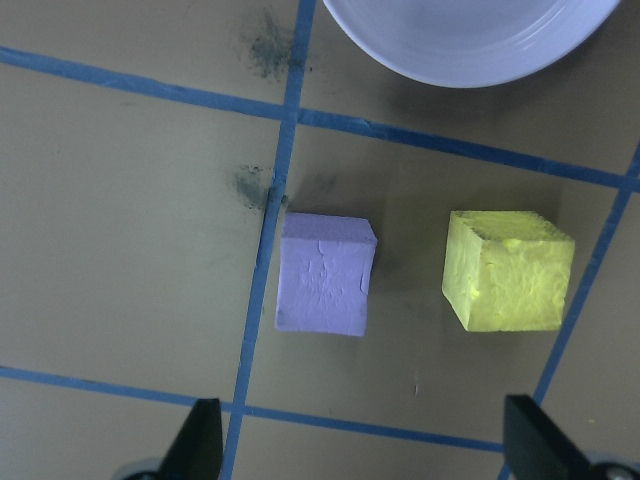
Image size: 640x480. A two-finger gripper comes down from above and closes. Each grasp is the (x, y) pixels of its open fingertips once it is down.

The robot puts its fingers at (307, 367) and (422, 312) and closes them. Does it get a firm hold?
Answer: No

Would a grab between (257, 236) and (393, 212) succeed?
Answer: Yes

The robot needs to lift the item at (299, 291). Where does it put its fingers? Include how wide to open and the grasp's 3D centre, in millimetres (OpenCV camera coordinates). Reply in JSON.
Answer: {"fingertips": [[264, 264], [380, 273]], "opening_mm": 77, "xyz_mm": [-2, 21, 306]}

